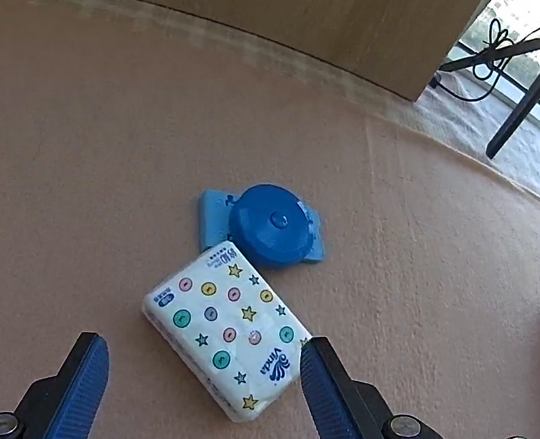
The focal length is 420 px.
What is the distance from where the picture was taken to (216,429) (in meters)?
0.184

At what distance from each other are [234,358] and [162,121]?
0.161 metres

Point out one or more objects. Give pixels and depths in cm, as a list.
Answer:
- tissue pack (228, 330): 18.2 cm

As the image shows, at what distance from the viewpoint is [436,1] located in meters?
0.326

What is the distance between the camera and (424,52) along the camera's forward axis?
1.200 ft

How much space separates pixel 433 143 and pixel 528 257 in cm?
15.4

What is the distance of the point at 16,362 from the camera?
0.521ft

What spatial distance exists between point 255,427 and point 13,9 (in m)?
0.350

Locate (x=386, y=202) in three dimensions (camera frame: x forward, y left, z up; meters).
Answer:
(0.311, -0.089, 0.013)

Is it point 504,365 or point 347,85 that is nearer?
point 504,365

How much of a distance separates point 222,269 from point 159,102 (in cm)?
13.7

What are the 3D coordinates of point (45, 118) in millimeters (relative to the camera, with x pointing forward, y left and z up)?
(228, 137, 65)

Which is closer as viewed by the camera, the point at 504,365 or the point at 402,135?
the point at 504,365

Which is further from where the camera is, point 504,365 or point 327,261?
point 504,365

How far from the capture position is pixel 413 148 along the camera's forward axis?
363mm

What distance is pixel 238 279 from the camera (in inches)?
7.76

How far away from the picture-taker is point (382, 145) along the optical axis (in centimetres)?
34.4

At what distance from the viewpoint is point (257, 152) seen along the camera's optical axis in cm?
28.2
